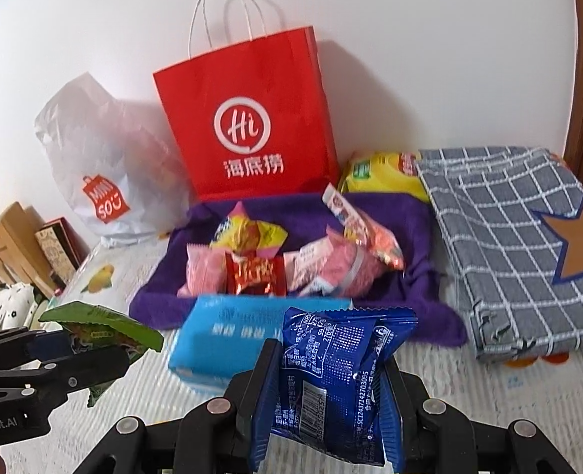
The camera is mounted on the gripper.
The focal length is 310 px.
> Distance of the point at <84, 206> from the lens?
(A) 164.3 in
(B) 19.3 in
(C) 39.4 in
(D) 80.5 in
(B)
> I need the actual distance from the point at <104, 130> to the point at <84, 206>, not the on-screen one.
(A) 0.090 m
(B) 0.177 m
(B)
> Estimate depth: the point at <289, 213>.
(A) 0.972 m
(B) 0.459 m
(B)
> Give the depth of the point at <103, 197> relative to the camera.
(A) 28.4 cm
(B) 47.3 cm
(B)
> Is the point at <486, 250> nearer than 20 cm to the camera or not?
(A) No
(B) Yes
(A)
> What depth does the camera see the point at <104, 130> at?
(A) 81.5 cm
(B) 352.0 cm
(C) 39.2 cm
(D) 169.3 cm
(C)
